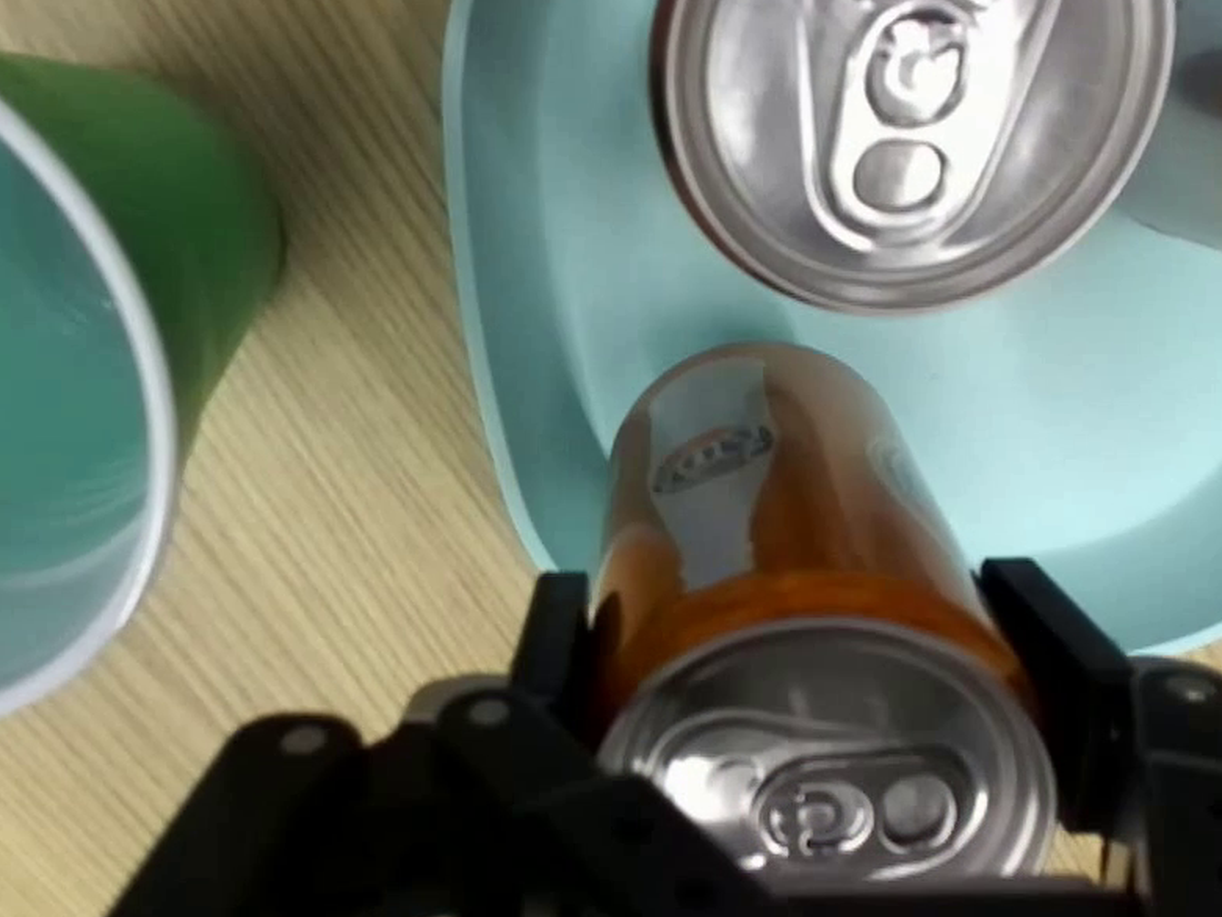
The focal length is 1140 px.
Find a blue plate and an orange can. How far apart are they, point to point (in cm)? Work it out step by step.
Blue plate: at (1171, 405), depth ~ 25.1 cm
Orange can: at (809, 671), depth ~ 12.9 cm
Difference across the image ~ 11.2 cm
Depth difference = 25.1 - 12.9 = 12.2 cm
Distance = sqrt(difference across the image**2 + depth difference**2) = sqrt(11.2**2 + 12.2**2) = 16.6 cm
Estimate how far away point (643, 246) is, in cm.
23.8
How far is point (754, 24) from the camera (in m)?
0.125
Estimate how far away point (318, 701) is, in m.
0.287
